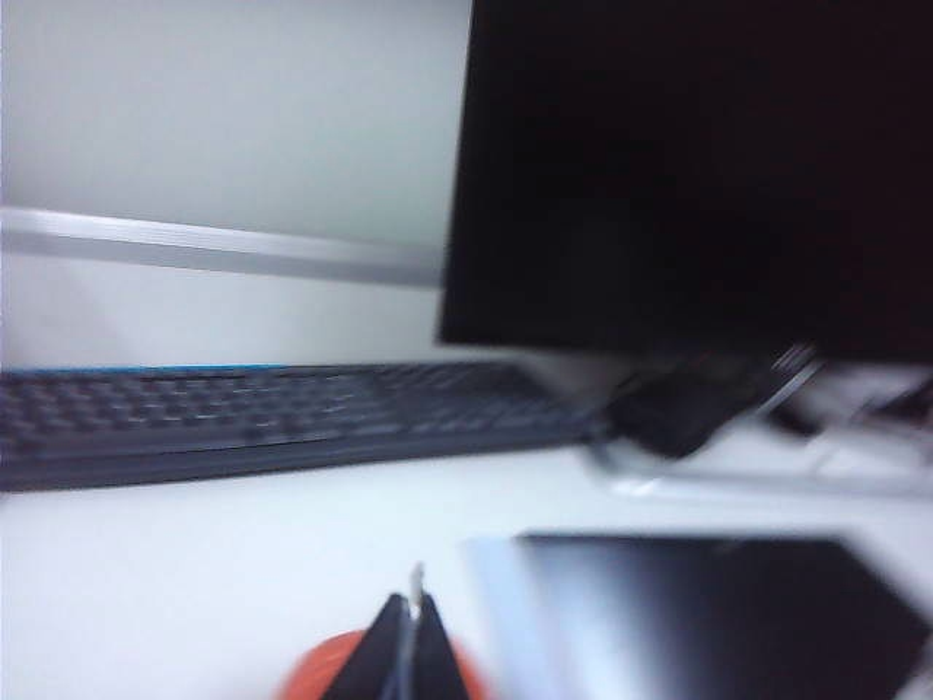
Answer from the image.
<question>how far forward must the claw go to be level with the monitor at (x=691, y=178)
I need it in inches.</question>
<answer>About 14.5 inches.</answer>
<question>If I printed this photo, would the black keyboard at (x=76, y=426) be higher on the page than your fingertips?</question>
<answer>Yes.</answer>
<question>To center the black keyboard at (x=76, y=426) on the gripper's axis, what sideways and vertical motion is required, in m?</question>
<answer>0.230 meters to the left, 0.149 meters down.</answer>
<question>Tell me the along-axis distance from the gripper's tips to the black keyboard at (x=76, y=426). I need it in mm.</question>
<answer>About 254 millimeters.</answer>
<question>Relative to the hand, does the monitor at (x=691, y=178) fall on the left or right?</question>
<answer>Right.</answer>
